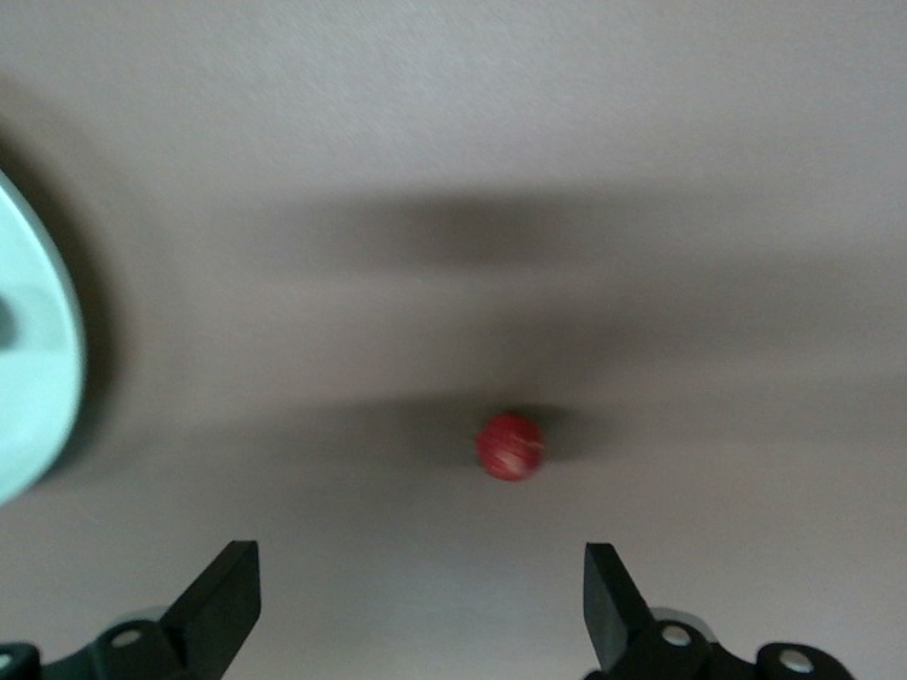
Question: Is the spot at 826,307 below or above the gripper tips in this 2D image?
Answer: The spot at 826,307 appears above the gripper tips in the 2D image.

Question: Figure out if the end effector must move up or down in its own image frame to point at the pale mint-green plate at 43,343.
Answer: Up from the camera's view.

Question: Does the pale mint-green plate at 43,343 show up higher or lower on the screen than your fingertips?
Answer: In the picture, the pale mint-green plate at 43,343 appears higher than the fingertips.

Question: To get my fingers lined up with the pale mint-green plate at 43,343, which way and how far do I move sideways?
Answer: It's 16.8 cm to the left.

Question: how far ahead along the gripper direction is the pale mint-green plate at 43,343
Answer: Approx. 7.4 cm.

